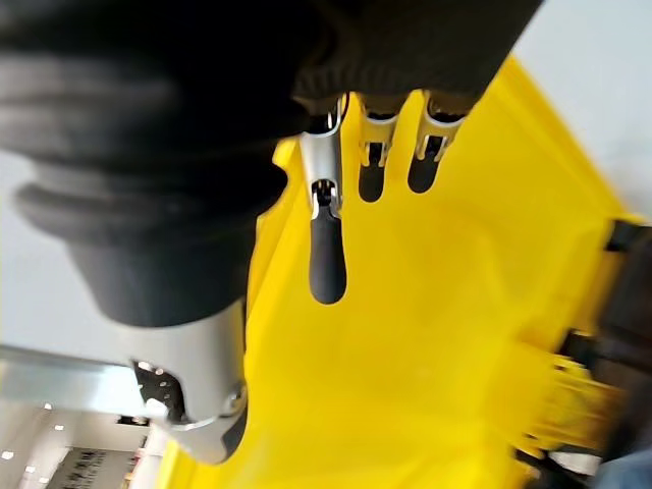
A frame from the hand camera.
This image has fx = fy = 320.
Point (216,371) has a depth from the camera of 66 millimeters.
Between point (330,84) and point (44,47), the distance is 48 millimeters.
The distance from point (216,371) to point (208,448) is 26 millimeters.
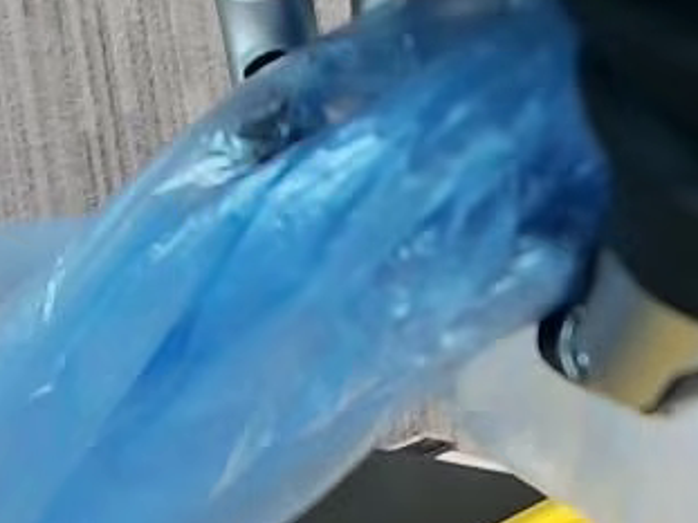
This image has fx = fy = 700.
Point (214,243) has a depth from the camera of 100 millimeters.
Between point (274,176) and point (396,366), the distance is 32 millimeters.
The distance from point (70,366) to point (59,84) is 574 millimeters.
